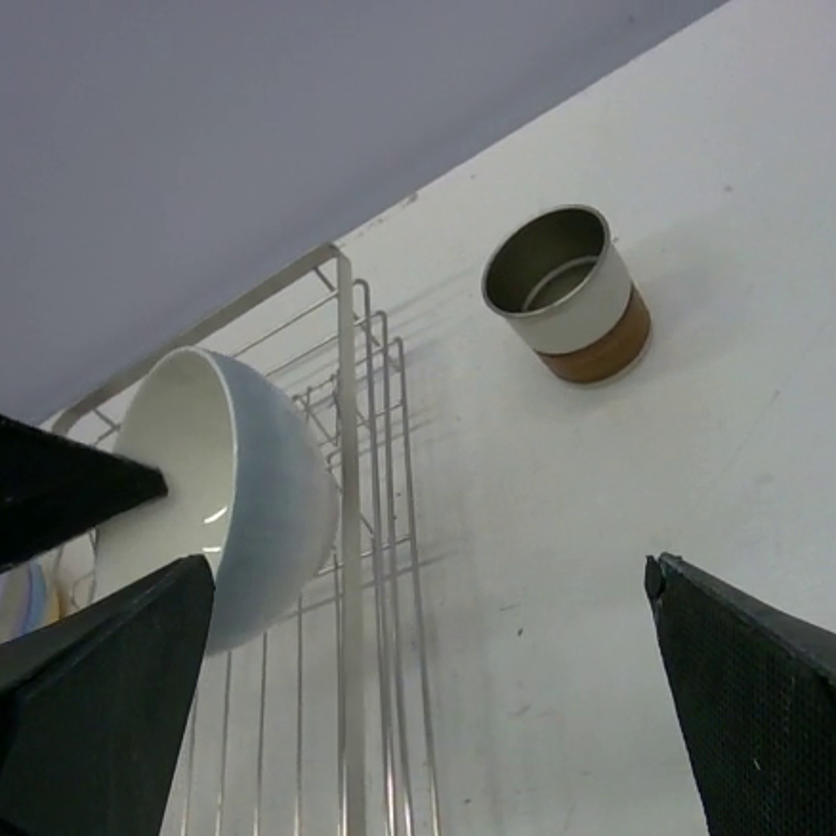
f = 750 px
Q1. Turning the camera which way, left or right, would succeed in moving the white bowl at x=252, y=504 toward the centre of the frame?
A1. Left

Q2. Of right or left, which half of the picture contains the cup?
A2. Right

